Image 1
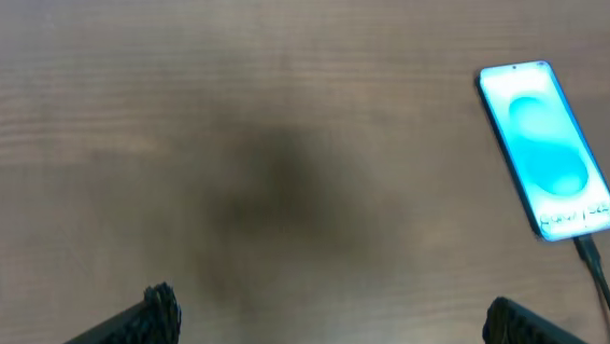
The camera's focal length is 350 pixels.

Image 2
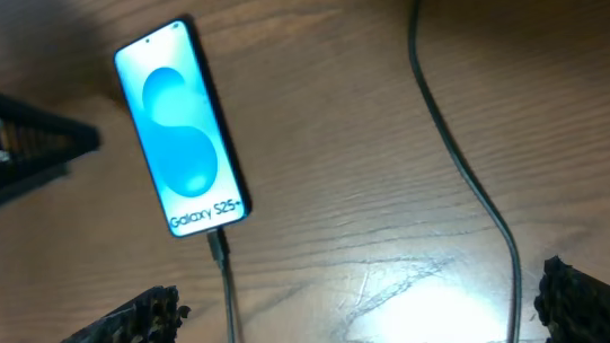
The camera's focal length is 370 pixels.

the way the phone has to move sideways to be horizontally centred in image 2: right.
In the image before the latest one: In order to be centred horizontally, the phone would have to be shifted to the left.
